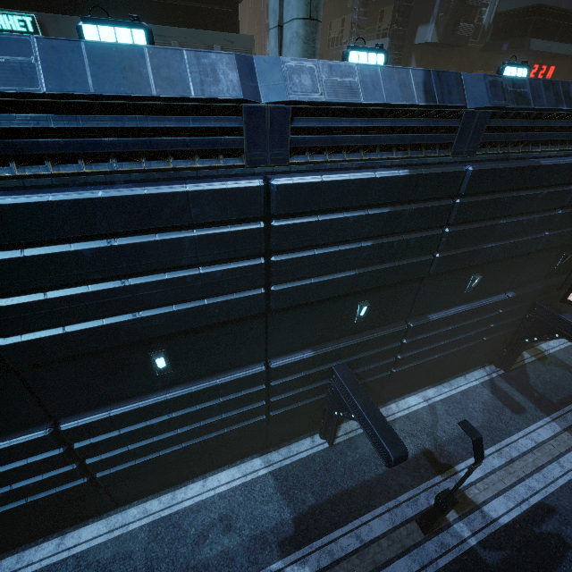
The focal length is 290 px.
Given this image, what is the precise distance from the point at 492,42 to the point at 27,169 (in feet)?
88.4

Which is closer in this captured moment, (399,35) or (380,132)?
(380,132)

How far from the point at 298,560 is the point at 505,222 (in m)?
14.0

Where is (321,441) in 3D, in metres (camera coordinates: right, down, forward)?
(1.65, 7.31, 13.41)

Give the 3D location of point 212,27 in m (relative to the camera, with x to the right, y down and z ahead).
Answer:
(-3.65, -12.82, 14.17)

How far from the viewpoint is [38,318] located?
5.85 meters

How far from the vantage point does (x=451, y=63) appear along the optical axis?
19453 millimetres

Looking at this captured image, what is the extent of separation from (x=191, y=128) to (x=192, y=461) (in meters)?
11.6

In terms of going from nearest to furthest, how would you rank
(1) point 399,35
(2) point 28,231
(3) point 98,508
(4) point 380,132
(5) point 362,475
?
1. (2) point 28,231
2. (4) point 380,132
3. (3) point 98,508
4. (5) point 362,475
5. (1) point 399,35

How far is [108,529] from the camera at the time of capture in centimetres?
1051

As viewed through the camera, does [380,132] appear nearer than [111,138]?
No

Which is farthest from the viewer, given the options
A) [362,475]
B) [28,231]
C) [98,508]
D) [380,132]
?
[362,475]

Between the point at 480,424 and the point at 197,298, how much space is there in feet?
51.0

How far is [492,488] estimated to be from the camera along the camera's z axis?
1205cm

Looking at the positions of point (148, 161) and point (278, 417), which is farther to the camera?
point (278, 417)

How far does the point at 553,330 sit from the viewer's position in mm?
14328

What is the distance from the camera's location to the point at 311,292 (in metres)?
8.39

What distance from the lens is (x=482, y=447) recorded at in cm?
814

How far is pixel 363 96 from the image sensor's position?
6512 mm

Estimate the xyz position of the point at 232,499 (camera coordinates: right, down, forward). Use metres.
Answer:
(-2.12, 8.51, 11.42)

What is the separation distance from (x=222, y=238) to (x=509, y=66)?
35.8ft

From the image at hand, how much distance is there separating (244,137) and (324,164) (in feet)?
6.71

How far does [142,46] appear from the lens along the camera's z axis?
504cm
